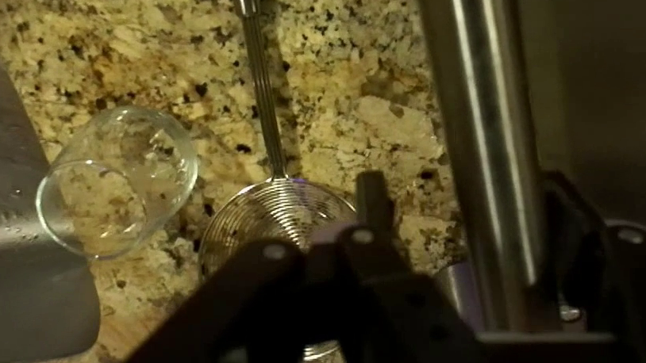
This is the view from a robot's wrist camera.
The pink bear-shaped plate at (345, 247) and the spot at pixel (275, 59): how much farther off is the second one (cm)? not in this picture
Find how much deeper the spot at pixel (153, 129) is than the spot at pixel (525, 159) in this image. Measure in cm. 29.8 centimeters
